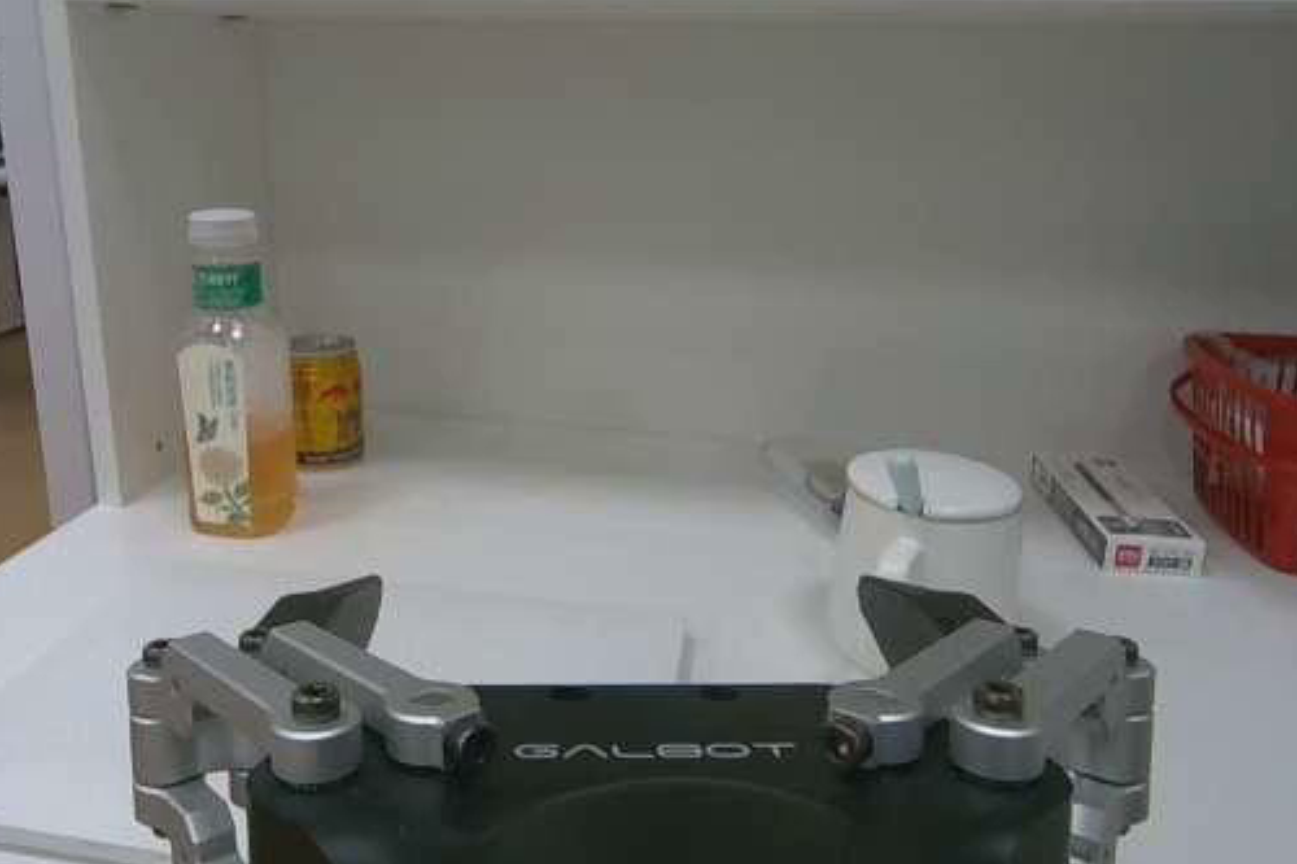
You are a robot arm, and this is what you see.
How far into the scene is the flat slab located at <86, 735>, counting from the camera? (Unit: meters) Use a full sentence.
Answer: Judging by eye, the flat slab located at <86, 735> is 0.43 meters from the camera.
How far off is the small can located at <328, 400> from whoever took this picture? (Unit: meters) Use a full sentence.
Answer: The range from the camera to the small can located at <328, 400> is 0.74 meters.
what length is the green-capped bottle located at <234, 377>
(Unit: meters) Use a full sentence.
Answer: The overall length of the green-capped bottle located at <234, 377> works out to 0.21 meters.
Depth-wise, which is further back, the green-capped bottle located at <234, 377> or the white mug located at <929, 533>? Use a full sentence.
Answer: Of the green-capped bottle located at <234, 377> and the white mug located at <929, 533>, the one sitting further away is the green-capped bottle.
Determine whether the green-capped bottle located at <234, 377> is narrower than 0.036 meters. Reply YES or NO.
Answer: NO.
